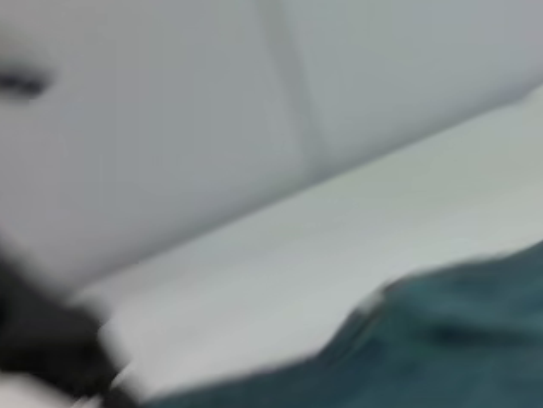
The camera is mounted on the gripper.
What is the distance between the camera and pixel (437, 355) (m)? Answer in a sentence. -> Measured from the camera, pixel (437, 355) is 0.556 m away.
What is the distance between the camera and pixel (23, 2) (m)? Answer in a sentence. -> Measured from the camera, pixel (23, 2) is 0.822 m away.
What is the distance between the camera and pixel (346, 47) (m)? Answer in a sentence. -> Measured from the camera, pixel (346, 47) is 0.914 m away.
